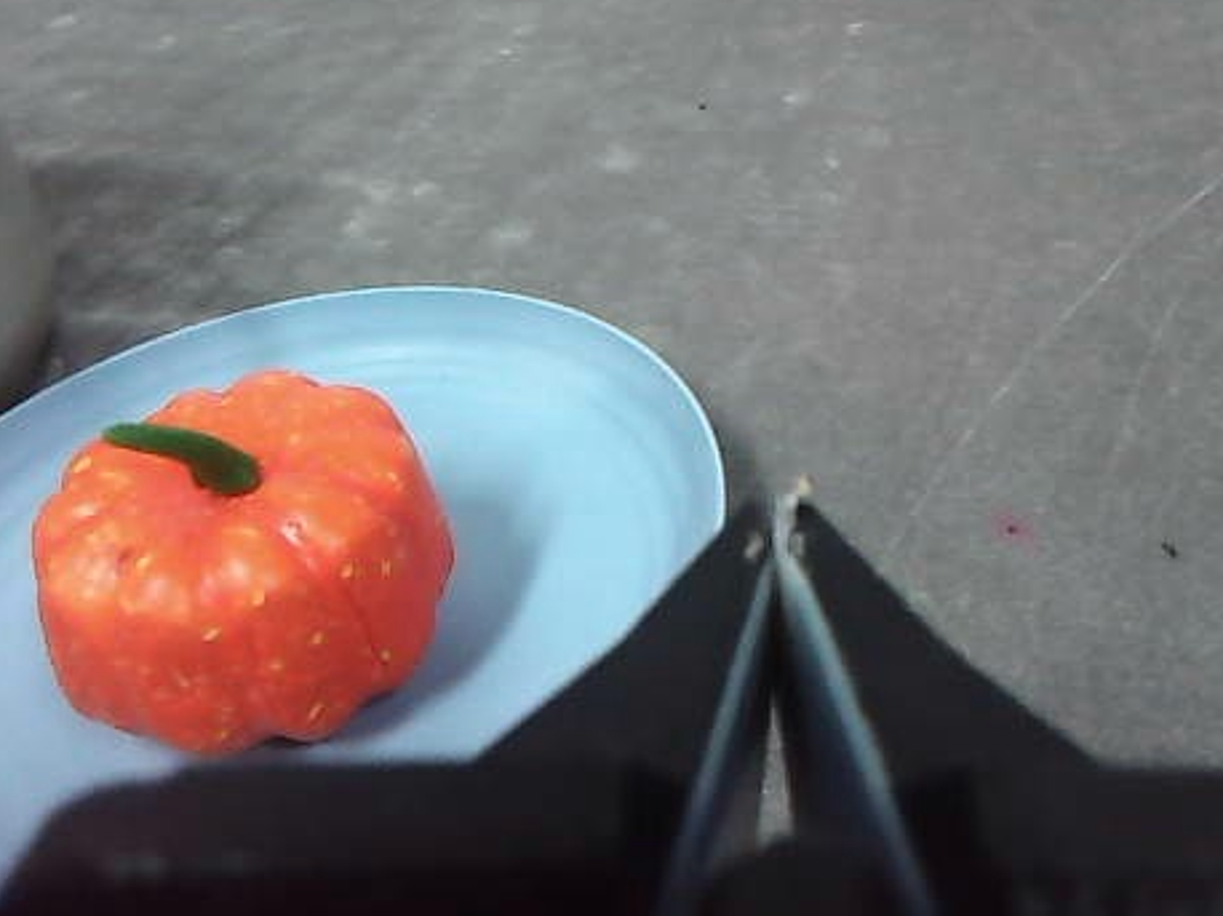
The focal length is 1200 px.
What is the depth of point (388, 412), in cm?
26.2
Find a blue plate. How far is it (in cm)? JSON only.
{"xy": [570, 449], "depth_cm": 31.9}
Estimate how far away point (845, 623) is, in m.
0.098
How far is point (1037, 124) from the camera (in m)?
0.471
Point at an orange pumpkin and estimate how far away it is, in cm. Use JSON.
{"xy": [241, 554], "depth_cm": 22.3}
